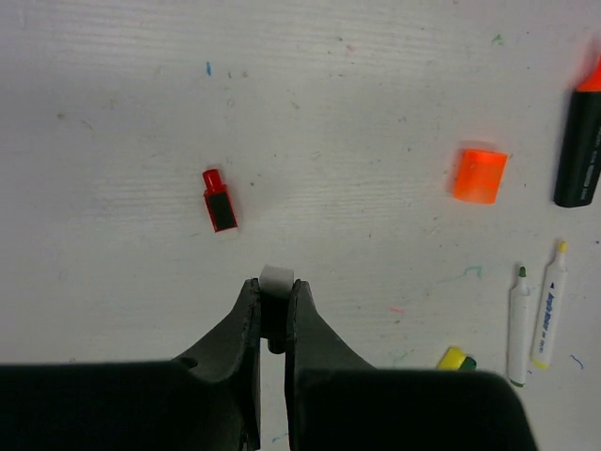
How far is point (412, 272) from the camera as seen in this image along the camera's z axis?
249 mm

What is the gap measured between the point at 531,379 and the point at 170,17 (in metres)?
0.370

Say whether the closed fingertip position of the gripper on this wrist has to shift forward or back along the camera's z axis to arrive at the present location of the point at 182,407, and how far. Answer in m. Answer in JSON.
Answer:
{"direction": "back", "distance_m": 0.107}

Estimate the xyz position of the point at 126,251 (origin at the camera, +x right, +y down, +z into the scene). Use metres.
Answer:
(-0.105, 0.013, 0.213)

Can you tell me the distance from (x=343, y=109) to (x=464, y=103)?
0.238 ft

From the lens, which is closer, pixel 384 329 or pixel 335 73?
pixel 335 73

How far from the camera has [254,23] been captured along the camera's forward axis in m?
0.180

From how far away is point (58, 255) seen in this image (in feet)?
0.682

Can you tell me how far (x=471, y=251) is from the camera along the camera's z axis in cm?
25.1

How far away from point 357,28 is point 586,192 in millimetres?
179

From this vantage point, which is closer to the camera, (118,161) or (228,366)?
(228,366)

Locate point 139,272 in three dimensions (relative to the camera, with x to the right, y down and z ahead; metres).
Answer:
(-0.100, 0.027, 0.219)

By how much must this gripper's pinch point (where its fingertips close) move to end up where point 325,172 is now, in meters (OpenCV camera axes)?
(0.019, -0.057, 0.066)

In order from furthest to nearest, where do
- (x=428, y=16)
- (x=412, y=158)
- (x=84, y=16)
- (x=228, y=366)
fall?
(x=412, y=158) → (x=428, y=16) → (x=84, y=16) → (x=228, y=366)

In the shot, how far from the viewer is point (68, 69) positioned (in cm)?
17.5

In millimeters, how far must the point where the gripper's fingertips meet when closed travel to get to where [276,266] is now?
84

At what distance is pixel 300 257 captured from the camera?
0.232 m

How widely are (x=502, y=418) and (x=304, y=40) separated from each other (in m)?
0.193

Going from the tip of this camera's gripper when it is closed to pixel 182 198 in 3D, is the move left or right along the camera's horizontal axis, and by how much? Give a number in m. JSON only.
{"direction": "left", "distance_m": 0.062}

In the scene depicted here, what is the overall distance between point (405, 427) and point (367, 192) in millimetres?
198

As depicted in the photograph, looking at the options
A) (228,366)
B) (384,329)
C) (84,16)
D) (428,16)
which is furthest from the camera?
(384,329)

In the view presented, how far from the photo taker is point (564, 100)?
0.722ft

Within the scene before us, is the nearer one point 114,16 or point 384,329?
point 114,16

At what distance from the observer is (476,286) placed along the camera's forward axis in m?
0.263

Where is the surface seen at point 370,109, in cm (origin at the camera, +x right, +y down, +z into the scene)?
(3.6, -6.7, 20.5)

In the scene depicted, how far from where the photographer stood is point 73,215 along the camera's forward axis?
201 mm

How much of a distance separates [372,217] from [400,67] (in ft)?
0.287
